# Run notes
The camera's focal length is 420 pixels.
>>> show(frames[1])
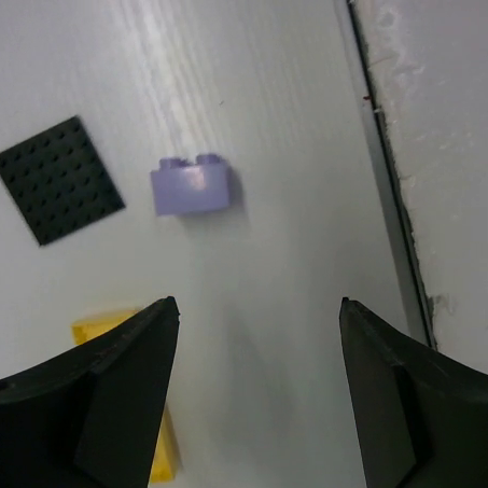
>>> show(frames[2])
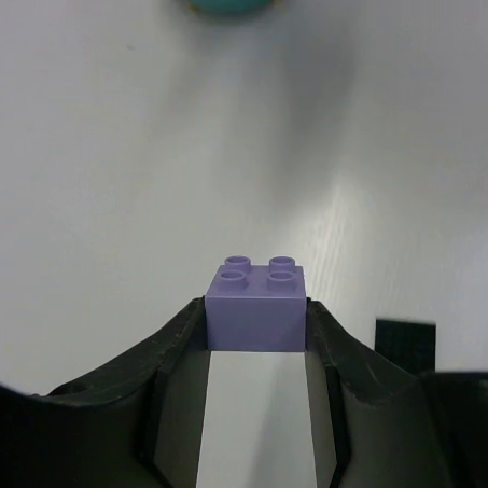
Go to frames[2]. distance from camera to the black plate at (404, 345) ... 33.4 cm.
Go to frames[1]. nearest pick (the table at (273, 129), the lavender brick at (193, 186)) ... The lavender brick.
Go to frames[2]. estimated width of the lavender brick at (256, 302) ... 3.1 cm.
